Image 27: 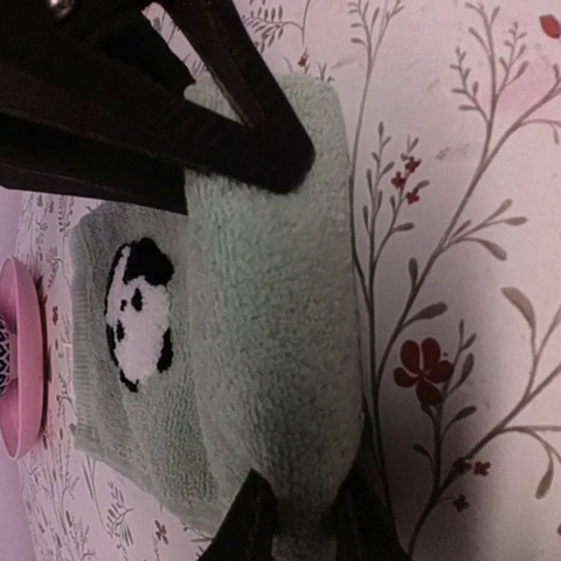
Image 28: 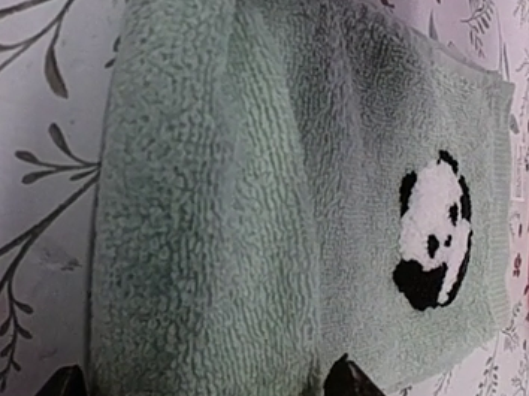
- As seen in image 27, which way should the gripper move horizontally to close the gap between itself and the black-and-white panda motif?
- Left.
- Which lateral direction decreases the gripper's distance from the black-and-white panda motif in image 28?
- Right.
